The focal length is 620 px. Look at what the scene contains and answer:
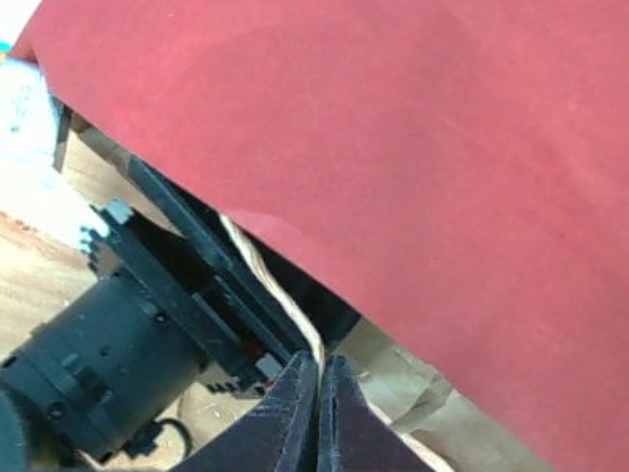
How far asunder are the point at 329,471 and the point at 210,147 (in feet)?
0.386

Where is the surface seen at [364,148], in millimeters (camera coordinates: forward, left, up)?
(179, -14, 25)

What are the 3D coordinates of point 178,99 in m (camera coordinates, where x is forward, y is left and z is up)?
(0.185, 0.039, 0.039)

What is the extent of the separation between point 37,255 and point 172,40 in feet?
0.710

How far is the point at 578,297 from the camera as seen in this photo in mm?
170

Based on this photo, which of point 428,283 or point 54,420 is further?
point 54,420

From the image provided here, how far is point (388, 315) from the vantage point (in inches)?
6.24

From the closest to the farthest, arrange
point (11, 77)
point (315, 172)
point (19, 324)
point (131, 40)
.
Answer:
point (315, 172) < point (131, 40) < point (11, 77) < point (19, 324)

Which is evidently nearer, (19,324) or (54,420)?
(54,420)

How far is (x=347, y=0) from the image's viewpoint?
7.80 inches

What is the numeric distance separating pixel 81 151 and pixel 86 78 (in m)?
0.188

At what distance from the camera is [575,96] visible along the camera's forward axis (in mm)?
192

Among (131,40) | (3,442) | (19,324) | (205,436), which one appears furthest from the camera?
(19,324)

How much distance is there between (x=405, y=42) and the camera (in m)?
0.193

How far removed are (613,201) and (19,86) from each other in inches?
8.30

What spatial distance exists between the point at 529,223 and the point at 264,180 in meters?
0.076

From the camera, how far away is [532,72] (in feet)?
0.634

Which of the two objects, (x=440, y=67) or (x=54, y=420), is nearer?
(x=440, y=67)

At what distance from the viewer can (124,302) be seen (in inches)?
9.10

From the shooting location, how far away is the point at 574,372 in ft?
0.532

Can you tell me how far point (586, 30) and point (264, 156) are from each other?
0.113m

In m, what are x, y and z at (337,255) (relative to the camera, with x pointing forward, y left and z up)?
(0.164, -0.006, -0.005)

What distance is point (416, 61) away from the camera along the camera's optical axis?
0.191 meters
